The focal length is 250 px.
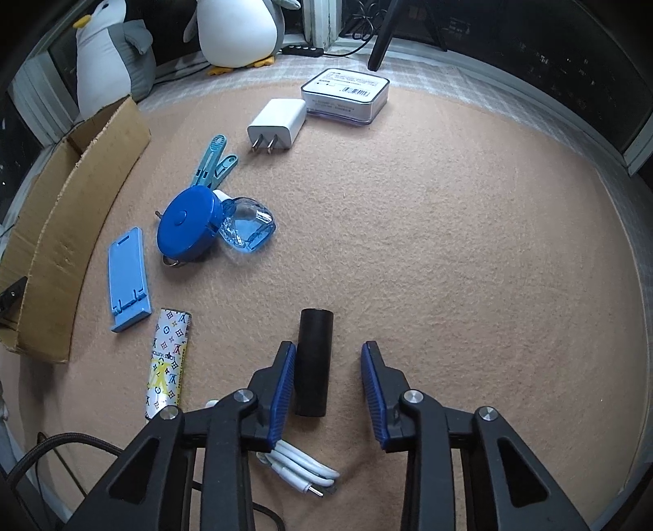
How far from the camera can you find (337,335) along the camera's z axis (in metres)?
0.130

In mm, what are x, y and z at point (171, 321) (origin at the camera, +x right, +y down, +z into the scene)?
(-89, 21, 122)

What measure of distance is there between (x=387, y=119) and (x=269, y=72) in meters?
0.195

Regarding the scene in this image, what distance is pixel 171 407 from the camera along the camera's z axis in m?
0.066

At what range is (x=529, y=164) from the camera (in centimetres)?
18.3

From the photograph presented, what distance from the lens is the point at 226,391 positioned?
0.120 metres

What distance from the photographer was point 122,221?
161 mm

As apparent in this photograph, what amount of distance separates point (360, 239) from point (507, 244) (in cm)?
11.1

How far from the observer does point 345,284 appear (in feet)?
0.459

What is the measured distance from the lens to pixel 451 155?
178mm

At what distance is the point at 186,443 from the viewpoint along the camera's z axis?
2.37 inches

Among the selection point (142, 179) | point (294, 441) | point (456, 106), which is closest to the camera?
point (294, 441)

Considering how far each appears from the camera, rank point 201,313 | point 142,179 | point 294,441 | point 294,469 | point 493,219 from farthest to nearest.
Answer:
point 142,179 → point 493,219 → point 201,313 → point 294,441 → point 294,469

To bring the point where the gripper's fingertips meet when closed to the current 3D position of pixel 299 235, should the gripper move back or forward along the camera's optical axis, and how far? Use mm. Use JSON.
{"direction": "forward", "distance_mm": 21}

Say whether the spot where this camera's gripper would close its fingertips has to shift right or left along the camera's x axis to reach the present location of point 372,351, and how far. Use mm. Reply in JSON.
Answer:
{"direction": "right", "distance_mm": 19}

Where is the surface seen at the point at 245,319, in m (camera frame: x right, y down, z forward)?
(-0.046, 0.020, 0.134)

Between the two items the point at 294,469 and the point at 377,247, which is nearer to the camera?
the point at 294,469

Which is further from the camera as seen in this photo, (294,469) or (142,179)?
(142,179)

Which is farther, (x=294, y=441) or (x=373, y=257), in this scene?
(x=373, y=257)

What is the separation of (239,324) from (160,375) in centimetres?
5.7

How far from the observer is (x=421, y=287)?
0.138m

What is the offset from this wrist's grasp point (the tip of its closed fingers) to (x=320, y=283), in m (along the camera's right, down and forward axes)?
(-0.005, -0.036, 0.011)

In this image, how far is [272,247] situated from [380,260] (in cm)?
6.4

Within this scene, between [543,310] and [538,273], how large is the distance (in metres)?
0.029

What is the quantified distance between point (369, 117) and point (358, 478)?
25.9 centimetres

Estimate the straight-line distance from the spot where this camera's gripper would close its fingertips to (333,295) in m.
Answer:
0.031

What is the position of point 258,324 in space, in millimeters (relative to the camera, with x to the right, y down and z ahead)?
(-37, 22, 133)
